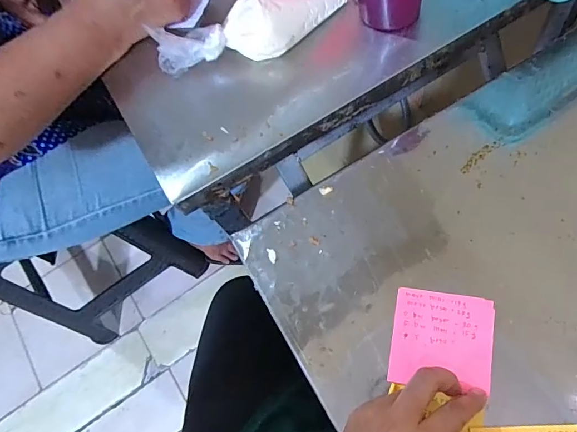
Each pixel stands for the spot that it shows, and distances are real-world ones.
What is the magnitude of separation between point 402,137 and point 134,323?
97.9 cm

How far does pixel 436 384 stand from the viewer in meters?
0.260

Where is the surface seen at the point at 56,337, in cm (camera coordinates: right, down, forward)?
(-59.5, 32.6, 114.6)

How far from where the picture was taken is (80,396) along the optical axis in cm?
107.1

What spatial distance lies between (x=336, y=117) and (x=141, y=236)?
2.285ft

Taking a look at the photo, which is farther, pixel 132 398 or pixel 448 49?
pixel 132 398

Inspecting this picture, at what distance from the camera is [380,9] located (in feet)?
1.283

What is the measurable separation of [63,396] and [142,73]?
970 millimetres

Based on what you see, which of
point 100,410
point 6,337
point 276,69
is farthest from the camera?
point 6,337

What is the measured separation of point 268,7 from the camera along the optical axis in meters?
0.383

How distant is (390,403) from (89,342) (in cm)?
106.2

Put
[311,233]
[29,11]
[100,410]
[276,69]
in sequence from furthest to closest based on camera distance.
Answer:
[100,410]
[29,11]
[276,69]
[311,233]

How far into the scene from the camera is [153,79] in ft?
1.419

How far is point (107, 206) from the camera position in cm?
66.2

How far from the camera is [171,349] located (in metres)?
1.078

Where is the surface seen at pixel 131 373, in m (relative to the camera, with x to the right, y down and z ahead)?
(-0.385, 0.404, 1.067)

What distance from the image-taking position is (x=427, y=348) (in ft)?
0.996

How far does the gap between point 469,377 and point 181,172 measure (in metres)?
0.296

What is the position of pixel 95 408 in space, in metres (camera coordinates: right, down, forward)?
(-0.467, 0.482, 1.056)

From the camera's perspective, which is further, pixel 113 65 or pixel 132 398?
pixel 132 398

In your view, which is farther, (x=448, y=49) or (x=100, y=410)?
(x=100, y=410)

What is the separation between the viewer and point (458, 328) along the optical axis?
0.304 metres

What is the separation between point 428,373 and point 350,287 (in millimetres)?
103
